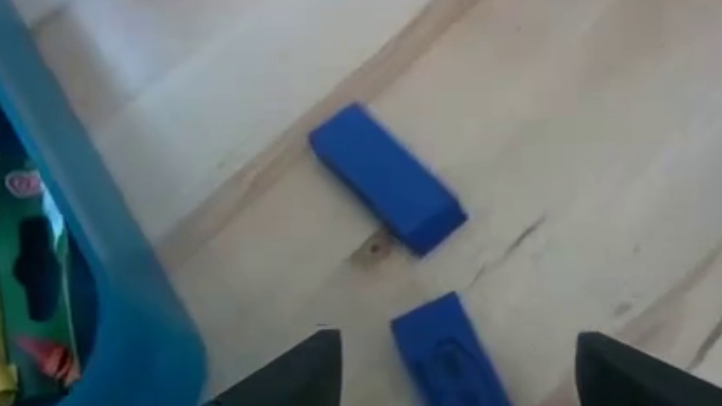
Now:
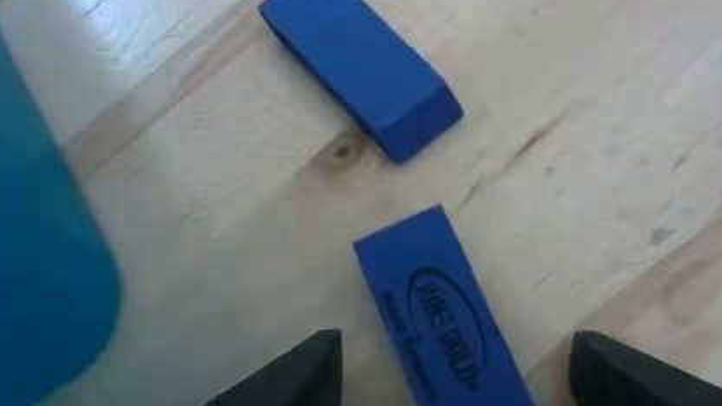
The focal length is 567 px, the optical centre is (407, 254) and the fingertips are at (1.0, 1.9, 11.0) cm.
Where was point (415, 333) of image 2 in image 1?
[440, 390]
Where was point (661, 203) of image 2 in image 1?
[621, 283]
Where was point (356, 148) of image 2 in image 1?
[385, 246]
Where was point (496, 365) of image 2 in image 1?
out of view
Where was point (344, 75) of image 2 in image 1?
[376, 190]
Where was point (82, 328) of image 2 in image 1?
[182, 392]
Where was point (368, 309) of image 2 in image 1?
[402, 374]
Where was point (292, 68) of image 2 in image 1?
[333, 181]
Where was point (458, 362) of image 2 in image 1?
out of view
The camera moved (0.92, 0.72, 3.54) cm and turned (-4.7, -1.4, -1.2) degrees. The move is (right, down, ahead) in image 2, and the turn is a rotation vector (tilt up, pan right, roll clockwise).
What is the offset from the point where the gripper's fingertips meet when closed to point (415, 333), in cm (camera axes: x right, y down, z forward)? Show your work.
Match in image 1: (440, 390)
Lens distortion: small
Corrected for the turn = (440, 390) rotated by (4.7, 1.4, 1.2) degrees = (451, 343)
Parallax in x = 451 − 415 = 36 px
Pixels from centre = 451 − 407 = 44 px
Depth = (focal length × move right − pixels from centre × move ahead) ÷ parallax = (567 × 0.92 − 44 × 3.54) ÷ 36 = (521.64 − 155.76) ÷ 36 = 365.88 ÷ 36 = 10.2 cm
Right of the camera = (x − centre x) × depth ÷ focal length = (415 − 407) × 10.2 ÷ 567 = 0.1 cm
Down from the camera = (y − centre y) × depth ÷ focal length = (333 − 254) × 10.2 ÷ 567 = 1.4 cm
From the fingertips = (right, down, depth) − fingertips = (0.1, 1.4, 10.2) − (1.0, 1.9, 11.0) = (-0.9, -0.5, -0.8) cm
Between the fingers? yes
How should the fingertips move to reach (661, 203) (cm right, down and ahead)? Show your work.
Match in image 1: (621, 283)
Lens distortion: small
Corrected for the turn = (621, 283) rotated by (4.7, 1.4, 1.2) degrees = (637, 241)
Parallax in y = 241 − 203 = 38 px
Pixels from centre = 241 − 254 = -13 px
Depth = (focal length × move down − pixels from centre × move ahead) ÷ parallax = (567 × 0.72 − (-13) × 3.54) ÷ 38 = (408.24 − (-46.02)) ÷ 38 = 454.26 ÷ 38 = 12.0 cm
Right of the camera = (x − centre x) × depth ÷ focal length = (661 − 407) × 12.0 ÷ 567 = 5.4 cm
Down from the camera = (y − centre y) × depth ÷ focal length = (203 − 254) × 12.0 ÷ 567 = -1.1 cm
From the fingertips = (right, down, depth) − fingertips = (5.4, -1.1, 12.0) − (1.0, 1.9, 11.0) = (4.4, -3.0, 1.0) cm
Between the fingers? no
